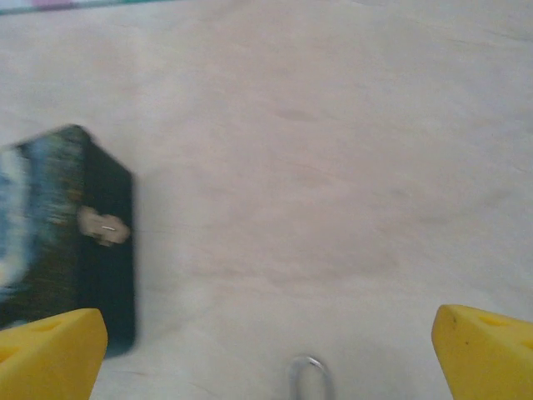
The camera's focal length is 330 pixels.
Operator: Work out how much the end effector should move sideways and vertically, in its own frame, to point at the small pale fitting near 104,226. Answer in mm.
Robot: Move 121 mm to the left and 53 mm down.
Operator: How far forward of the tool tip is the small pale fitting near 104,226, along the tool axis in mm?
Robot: Looks like 143 mm.
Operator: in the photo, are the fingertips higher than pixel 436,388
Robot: Yes.
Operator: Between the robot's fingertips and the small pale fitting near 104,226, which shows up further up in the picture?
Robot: The small pale fitting near 104,226 is further up in the picture.
